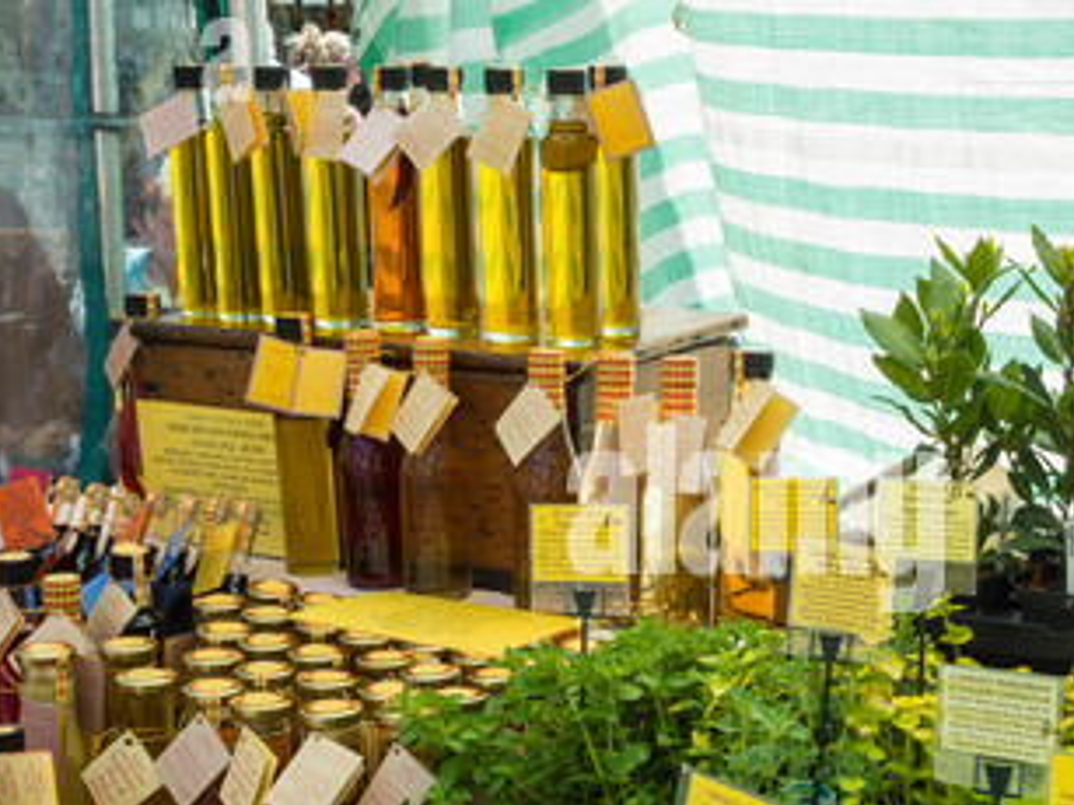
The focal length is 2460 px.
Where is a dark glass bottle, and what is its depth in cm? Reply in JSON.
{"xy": [369, 488], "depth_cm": 231.9}
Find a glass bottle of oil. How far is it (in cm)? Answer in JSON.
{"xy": [617, 236], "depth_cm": 227.4}
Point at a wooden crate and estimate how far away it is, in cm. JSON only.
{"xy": [477, 400], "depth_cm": 226.3}
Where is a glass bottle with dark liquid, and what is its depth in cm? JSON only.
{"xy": [397, 222], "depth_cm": 232.8}
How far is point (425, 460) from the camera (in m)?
2.290
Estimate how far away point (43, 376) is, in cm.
291.2
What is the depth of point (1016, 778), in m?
1.665
